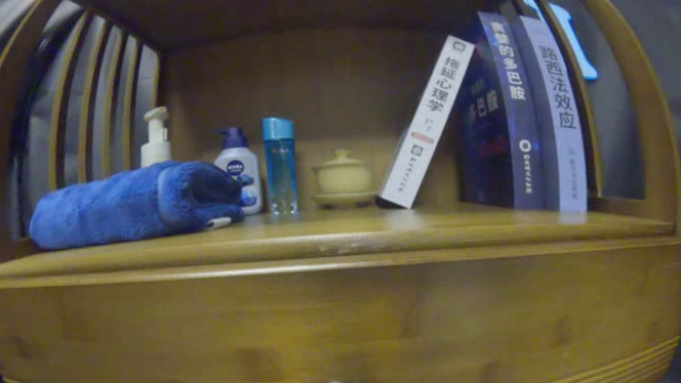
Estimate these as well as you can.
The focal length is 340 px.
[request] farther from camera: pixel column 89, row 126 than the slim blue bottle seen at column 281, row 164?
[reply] no
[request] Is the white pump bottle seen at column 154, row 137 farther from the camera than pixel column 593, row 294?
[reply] yes
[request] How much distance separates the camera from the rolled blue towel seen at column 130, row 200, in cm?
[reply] 20.6 centimeters
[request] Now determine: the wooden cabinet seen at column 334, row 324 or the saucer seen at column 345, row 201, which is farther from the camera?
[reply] the saucer
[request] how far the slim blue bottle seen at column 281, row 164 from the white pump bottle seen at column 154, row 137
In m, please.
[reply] 0.182 meters
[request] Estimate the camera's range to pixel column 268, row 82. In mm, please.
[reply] 516 millimeters
